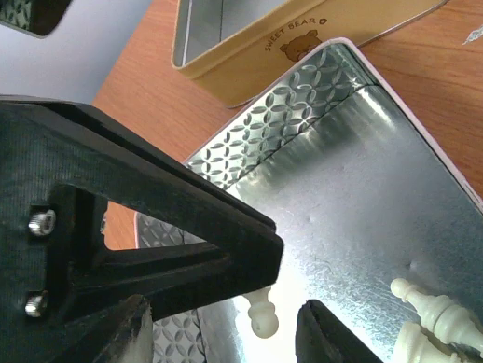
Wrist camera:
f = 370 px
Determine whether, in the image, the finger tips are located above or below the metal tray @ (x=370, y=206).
Below.
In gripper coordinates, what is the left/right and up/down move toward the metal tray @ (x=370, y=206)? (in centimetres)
7.4 centimeters to the right and 2.3 centimeters down.
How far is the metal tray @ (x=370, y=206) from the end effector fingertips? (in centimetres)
12.2 centimeters.
